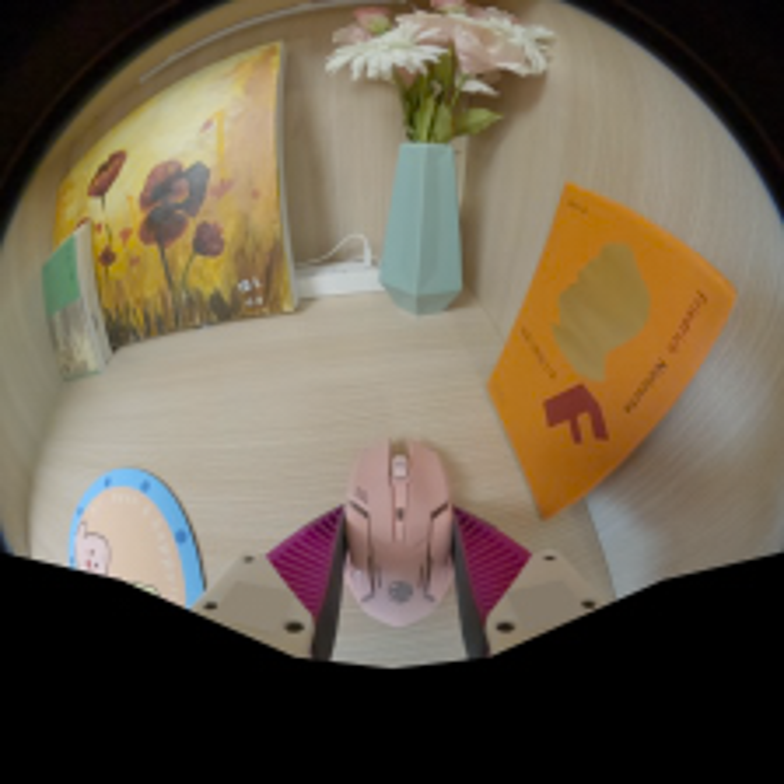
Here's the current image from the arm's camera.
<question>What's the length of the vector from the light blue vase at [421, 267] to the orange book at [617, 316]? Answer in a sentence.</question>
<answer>A string stretched from the light blue vase at [421, 267] to the orange book at [617, 316] would measure 211 millimetres.</answer>
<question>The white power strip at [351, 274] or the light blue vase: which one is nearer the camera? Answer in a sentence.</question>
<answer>Of the white power strip at [351, 274] and the light blue vase, the shallower in depth is the light blue vase.</answer>
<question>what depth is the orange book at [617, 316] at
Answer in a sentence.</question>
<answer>From where the picture was taken, the orange book at [617, 316] is about 117 millimetres away.</answer>
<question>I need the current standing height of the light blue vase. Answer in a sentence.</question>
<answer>As it sits, the light blue vase is 190 millimetres tall.</answer>
